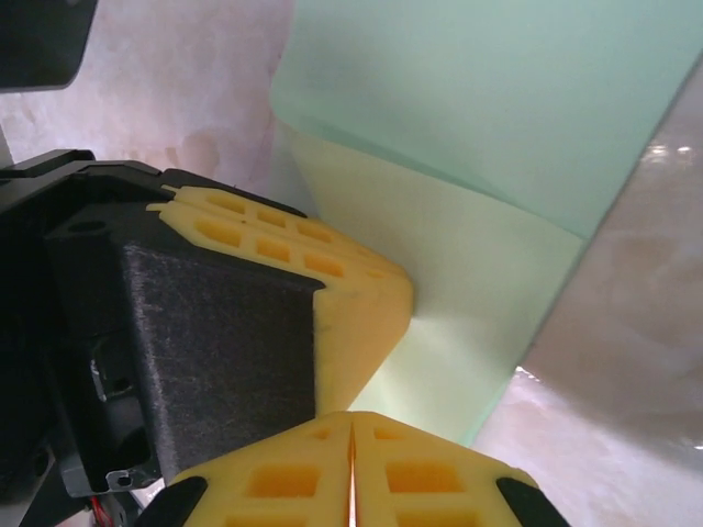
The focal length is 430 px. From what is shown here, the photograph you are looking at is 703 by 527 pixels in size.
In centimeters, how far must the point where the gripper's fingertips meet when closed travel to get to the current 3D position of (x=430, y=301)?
4.0

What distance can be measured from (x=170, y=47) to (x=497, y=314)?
0.15 metres

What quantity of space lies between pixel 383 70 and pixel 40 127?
281 mm

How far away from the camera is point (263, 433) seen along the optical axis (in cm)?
9.7

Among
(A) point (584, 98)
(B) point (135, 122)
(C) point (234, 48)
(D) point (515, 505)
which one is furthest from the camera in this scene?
(B) point (135, 122)

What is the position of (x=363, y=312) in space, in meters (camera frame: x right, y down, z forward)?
(0.002, 0.010, 0.097)

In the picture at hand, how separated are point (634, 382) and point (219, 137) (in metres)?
0.15

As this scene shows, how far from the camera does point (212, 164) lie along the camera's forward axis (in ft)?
0.54

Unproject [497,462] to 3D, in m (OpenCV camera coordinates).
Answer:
(0.023, 0.031, 0.067)

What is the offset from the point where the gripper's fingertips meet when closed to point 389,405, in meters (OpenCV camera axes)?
(0.011, 0.007, 0.040)

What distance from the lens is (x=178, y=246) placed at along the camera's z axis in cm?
8.2

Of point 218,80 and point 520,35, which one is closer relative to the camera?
point 520,35

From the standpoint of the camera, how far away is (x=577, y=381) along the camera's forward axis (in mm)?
95

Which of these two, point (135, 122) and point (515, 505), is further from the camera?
point (135, 122)

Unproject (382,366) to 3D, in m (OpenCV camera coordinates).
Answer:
(0.009, 0.030, 0.132)

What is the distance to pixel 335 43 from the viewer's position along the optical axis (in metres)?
0.12

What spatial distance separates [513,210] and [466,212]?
1.1 cm

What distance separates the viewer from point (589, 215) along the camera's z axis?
0.09 meters

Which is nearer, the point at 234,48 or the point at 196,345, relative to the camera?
the point at 196,345

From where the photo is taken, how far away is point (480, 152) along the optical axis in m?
0.10

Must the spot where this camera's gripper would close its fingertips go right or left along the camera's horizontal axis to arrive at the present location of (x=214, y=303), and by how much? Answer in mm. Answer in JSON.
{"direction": "left", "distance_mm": 27}

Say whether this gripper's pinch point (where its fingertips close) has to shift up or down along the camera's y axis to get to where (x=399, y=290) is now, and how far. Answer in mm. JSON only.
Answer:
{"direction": "up", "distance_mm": 30}

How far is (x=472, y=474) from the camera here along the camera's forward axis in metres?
0.06

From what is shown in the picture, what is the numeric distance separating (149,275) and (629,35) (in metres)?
0.10

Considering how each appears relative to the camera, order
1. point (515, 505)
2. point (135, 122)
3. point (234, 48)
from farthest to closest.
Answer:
point (135, 122) → point (234, 48) → point (515, 505)

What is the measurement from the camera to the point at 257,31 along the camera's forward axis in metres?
0.13
